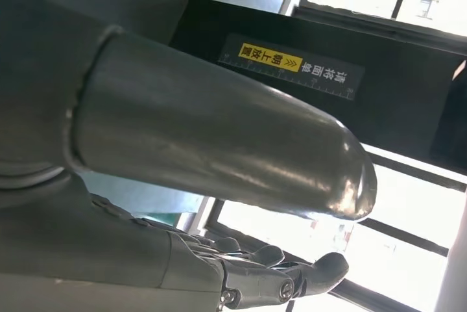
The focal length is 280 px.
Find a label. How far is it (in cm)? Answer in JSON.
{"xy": [331, 76], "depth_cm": 36.4}
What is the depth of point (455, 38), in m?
2.602
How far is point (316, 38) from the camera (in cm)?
37.6
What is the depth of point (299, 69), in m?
0.375
